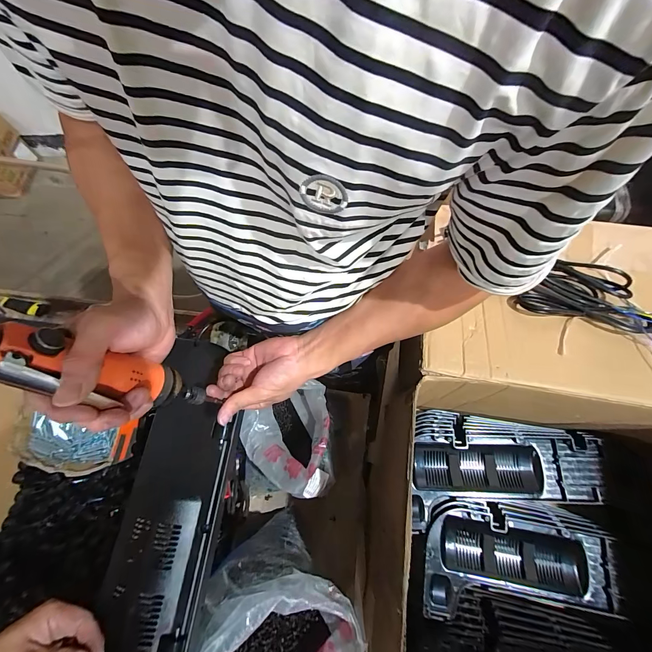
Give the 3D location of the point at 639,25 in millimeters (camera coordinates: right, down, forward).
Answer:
(115, -110, 114)

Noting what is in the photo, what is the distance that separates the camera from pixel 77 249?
176.5 centimetres

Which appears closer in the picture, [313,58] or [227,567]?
[313,58]

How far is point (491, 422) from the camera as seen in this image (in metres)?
0.670

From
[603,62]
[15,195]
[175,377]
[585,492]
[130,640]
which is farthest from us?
[15,195]

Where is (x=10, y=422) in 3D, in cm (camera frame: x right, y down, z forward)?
(-56.5, 17.3, 55.4)

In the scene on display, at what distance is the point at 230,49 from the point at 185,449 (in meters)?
0.464

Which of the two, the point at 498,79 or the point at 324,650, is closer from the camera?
the point at 498,79

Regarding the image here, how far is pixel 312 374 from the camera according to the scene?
39.2cm

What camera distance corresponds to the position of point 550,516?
60.2cm

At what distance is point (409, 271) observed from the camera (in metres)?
0.362

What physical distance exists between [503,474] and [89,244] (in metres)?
2.240

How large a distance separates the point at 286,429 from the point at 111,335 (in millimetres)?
556

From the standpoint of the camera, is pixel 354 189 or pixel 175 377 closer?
pixel 354 189

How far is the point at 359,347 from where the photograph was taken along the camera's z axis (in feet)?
1.249

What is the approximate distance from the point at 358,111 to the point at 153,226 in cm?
26.0

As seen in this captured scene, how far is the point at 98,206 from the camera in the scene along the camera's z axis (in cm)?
30.7

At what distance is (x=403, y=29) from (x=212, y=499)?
0.483 metres

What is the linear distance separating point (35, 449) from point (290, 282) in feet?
2.011

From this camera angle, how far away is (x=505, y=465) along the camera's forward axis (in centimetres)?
62.3

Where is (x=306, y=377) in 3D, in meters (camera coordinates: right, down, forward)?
(-0.025, 0.065, 0.391)

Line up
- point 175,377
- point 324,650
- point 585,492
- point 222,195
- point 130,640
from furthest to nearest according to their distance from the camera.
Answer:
point 585,492, point 324,650, point 130,640, point 175,377, point 222,195

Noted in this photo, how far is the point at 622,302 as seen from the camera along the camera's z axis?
1.699 ft
